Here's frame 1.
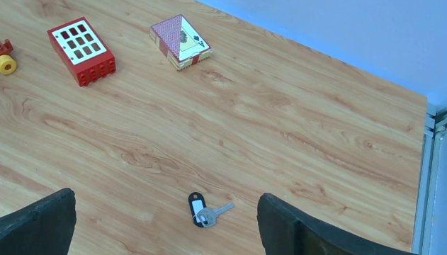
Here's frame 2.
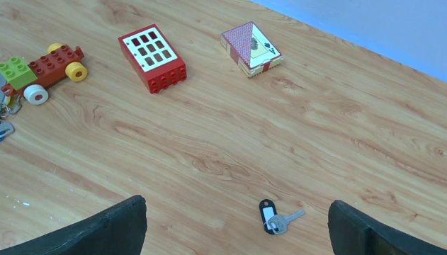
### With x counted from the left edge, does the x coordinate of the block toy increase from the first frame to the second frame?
Yes.

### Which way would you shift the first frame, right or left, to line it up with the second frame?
Right.

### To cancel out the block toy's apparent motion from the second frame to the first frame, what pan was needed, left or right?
Left.

